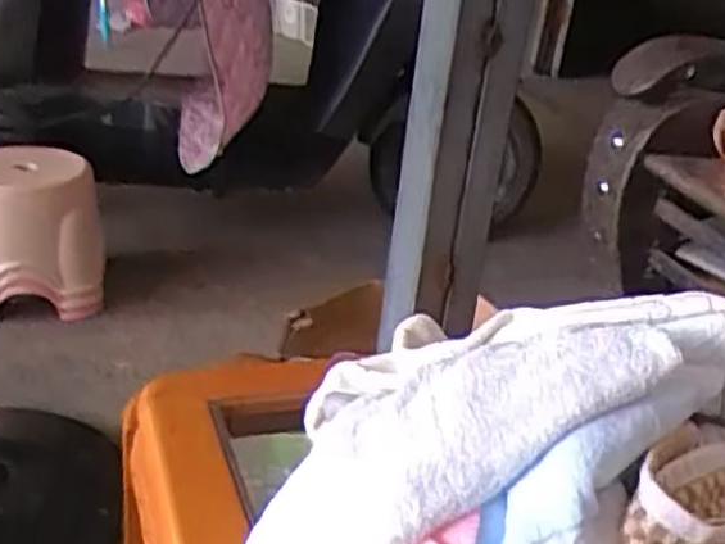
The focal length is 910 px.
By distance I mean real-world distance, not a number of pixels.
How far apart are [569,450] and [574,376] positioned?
0.050m

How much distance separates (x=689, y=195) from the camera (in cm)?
166.2

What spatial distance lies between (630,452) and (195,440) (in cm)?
38.0

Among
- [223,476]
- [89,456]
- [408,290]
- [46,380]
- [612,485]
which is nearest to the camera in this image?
[612,485]

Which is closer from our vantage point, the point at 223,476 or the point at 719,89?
the point at 223,476

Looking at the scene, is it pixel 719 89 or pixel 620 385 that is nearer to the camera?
pixel 620 385

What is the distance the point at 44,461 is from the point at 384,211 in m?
1.065

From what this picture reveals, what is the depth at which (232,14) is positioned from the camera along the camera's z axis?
64.85 inches

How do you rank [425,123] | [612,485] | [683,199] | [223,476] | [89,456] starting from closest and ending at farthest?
[612,485]
[223,476]
[425,123]
[89,456]
[683,199]

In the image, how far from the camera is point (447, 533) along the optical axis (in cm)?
55.6

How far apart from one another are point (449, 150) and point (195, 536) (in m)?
0.446

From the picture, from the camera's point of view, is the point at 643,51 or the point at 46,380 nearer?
the point at 46,380

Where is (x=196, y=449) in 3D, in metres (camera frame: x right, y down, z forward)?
(-0.139, 0.149, 0.769)

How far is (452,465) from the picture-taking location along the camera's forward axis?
0.568 m

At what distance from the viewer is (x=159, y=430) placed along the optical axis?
31.18 inches

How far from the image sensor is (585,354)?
1.983 feet

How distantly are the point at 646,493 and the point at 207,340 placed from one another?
3.789 ft

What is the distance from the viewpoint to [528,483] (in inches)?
22.13

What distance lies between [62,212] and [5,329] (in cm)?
22.4

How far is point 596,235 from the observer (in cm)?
182.9

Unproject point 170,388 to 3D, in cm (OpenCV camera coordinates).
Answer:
(-17.9, 10.8, 85.2)

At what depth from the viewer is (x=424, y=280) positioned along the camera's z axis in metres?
0.976

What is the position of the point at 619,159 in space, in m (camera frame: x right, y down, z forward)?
(0.495, -0.217, 1.745)
